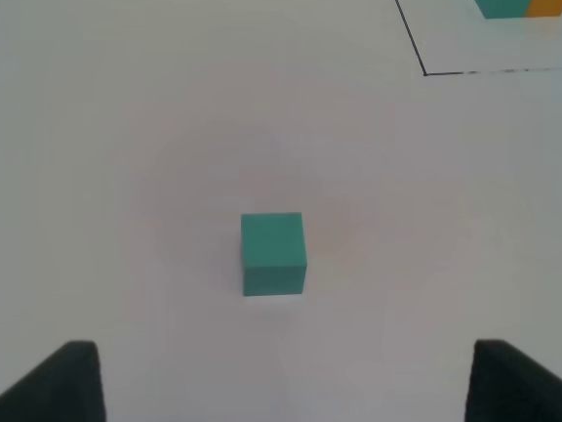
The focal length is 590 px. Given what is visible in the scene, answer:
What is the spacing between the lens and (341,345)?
341 mm

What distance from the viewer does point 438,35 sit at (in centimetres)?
51.0

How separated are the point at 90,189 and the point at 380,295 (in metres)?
0.204

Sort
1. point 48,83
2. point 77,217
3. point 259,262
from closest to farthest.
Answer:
point 259,262
point 77,217
point 48,83

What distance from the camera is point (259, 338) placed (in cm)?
34.2

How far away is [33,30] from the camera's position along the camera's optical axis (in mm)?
498

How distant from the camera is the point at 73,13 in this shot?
1.681ft

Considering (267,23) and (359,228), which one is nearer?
(359,228)

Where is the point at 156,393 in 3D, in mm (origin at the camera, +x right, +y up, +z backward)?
(-67, -98, -321)

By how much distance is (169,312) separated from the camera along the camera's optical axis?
0.350 metres

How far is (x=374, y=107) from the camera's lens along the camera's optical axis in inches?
17.91

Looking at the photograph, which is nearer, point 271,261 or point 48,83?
point 271,261

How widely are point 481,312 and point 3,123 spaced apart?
0.354 meters

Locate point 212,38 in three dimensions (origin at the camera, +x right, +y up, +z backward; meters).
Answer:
(-0.058, 0.145, -0.499)

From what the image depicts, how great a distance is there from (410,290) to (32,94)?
314 mm

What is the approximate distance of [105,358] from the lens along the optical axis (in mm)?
331

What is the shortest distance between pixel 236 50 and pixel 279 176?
0.452ft

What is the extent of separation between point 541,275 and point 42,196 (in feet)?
1.065

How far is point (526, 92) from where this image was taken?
0.470 meters

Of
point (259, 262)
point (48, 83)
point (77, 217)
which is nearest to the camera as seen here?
point (259, 262)

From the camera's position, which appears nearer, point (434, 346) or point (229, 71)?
point (434, 346)

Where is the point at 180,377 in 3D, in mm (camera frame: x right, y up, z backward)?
(-56, -91, -327)

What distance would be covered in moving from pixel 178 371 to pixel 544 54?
389 mm
